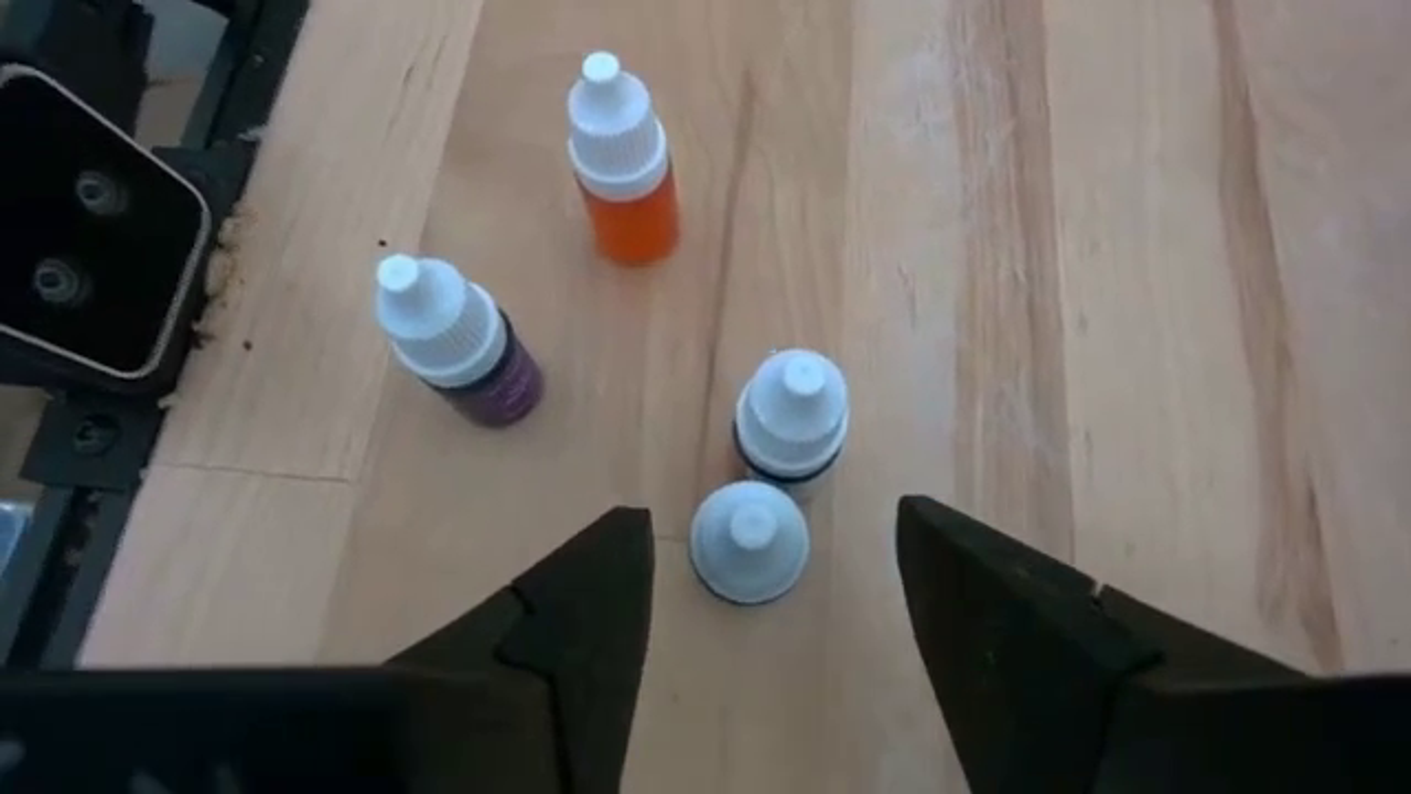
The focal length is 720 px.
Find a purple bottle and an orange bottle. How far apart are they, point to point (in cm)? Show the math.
Purple bottle: pixel (444, 320), depth ≈ 10.9 cm
Orange bottle: pixel (620, 153), depth ≈ 12.3 cm
Offset across the image ≈ 4.0 cm
Depth offset = 12.3 − 10.9 = 1.4 cm
Distance = √(offset across the image² + depth offset²) = √(4.0² + 1.4²) = 4.2 cm
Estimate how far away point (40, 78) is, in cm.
11.6
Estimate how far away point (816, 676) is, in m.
0.129
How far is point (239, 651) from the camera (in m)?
0.132
